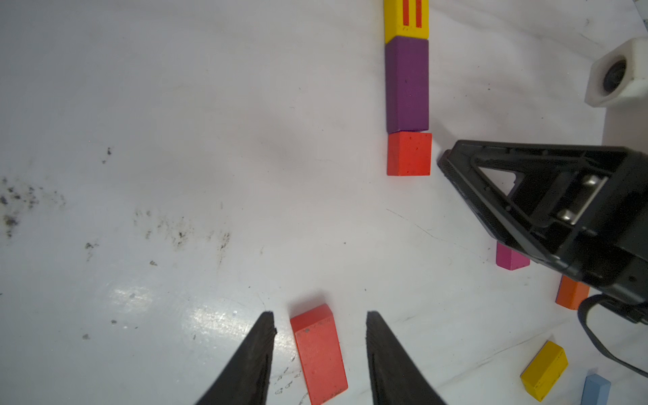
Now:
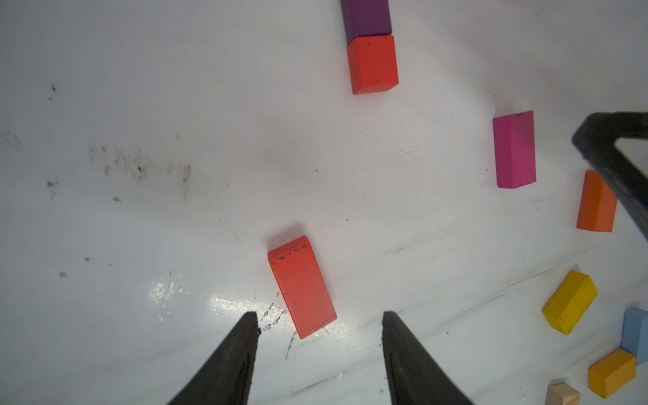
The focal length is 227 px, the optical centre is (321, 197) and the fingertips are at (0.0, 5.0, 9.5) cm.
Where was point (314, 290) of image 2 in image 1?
[331, 361]
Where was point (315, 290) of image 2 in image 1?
[332, 361]
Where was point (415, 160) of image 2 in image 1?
[431, 238]
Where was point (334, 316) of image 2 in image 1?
[345, 385]
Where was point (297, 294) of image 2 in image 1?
[315, 364]
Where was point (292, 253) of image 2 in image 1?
[316, 326]
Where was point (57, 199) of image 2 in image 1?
[93, 261]
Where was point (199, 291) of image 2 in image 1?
[219, 356]
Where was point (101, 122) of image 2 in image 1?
[150, 187]
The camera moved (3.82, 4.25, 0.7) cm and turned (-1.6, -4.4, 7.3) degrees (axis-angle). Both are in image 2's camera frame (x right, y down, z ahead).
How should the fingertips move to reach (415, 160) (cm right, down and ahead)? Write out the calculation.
In image 1: (431, 238)
Lens distortion: small, but non-square pixels can throw off triangulation
Estimated depth ≈ 18.5 cm
Right of the camera ≈ 7.7 cm
Down from the camera ≈ -2.8 cm
From the fingertips = (right, down, depth) - fingertips = (7.7, -2.8, 18.5) - (0.0, 5.0, 9.5) = (7.7, -7.8, 9.0) cm
If I closed now, would that point be between the fingertips? no
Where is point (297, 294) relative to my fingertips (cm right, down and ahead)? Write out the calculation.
In image 1: (315, 364)
Lens distortion: small
Without the rotation = (315, 364) rotated by (1.6, 4.4, -7.3) degrees = (353, 353)
Disparity in y = 353 - 294 = 59 px
Pixels from centre = 353 - 197 = 156 px
Depth = (focal length * move down - pixels from centre * move ahead) / disparity = (227 * 4.25 - 156 * 0.7) / 59 = (964.75 - 109.2) / 59 = 855.55 / 59 = 14.5 cm
Right of the camera ≈ -1.5 cm
Down from the camera ≈ 5.8 cm
From the fingertips = (right, down, depth) - fingertips = (-1.5, 5.8, 14.5) - (0.0, 5.0, 9.5) = (-1.5, 0.8, 5.0) cm
If I closed now, would that point be between the fingertips? no
